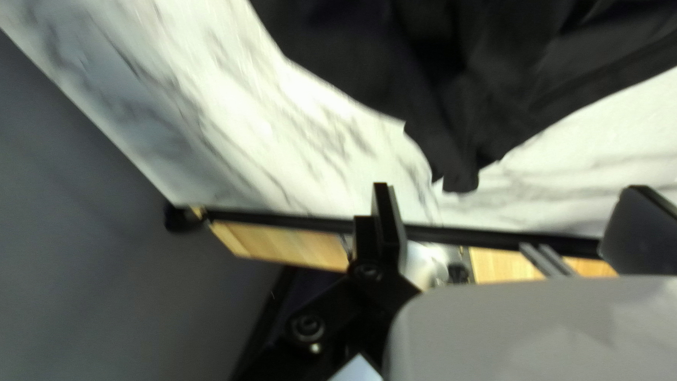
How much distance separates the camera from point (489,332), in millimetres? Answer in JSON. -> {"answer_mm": 68}
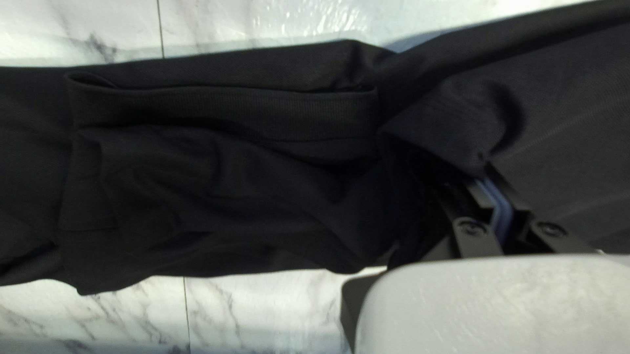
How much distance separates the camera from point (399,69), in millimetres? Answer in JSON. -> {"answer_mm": 166}
